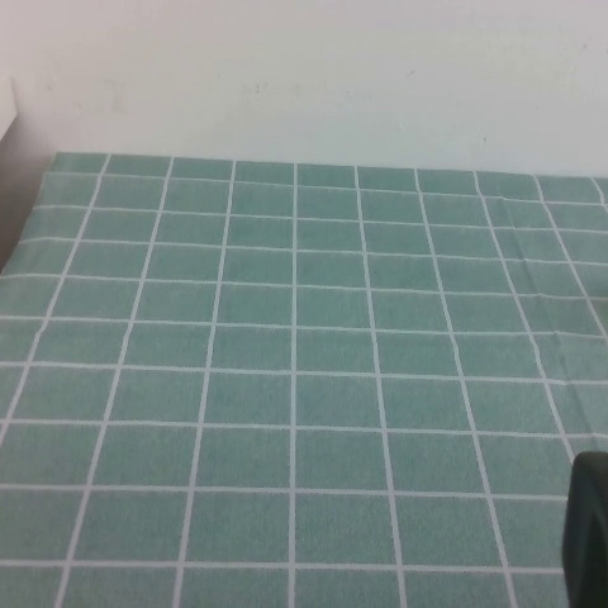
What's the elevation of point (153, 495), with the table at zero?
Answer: 0 millimetres
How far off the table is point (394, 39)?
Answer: 103 millimetres
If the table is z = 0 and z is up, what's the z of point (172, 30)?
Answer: 99 millimetres
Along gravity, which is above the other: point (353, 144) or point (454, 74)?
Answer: point (454, 74)
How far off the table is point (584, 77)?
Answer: 82 millimetres
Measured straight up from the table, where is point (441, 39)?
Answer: 105 millimetres
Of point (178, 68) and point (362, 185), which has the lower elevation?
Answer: point (362, 185)
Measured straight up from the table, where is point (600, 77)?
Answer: 83 millimetres
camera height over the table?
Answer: 299 millimetres
